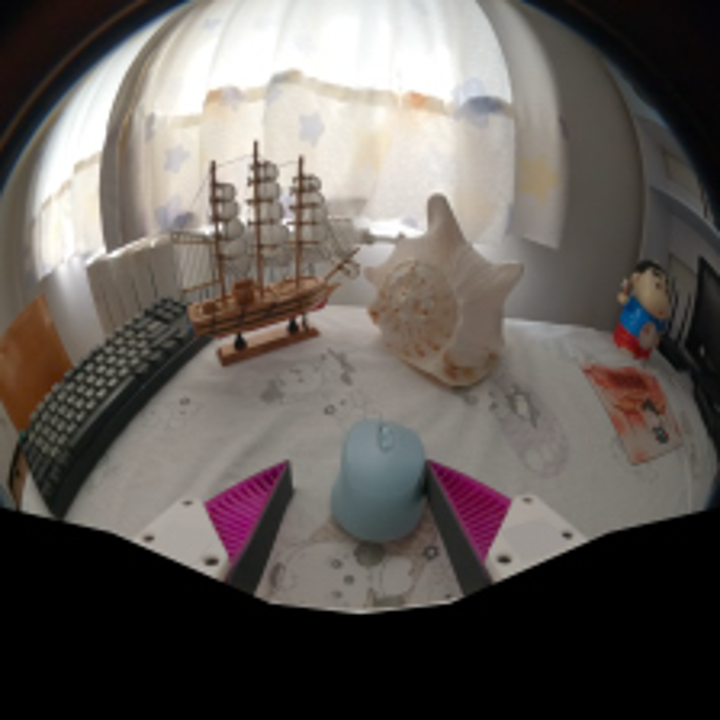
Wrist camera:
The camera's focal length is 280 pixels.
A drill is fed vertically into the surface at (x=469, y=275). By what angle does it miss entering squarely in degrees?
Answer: 55°
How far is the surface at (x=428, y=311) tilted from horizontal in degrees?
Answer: 75°
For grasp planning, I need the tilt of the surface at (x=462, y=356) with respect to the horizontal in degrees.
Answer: 77°
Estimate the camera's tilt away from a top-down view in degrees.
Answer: 54°
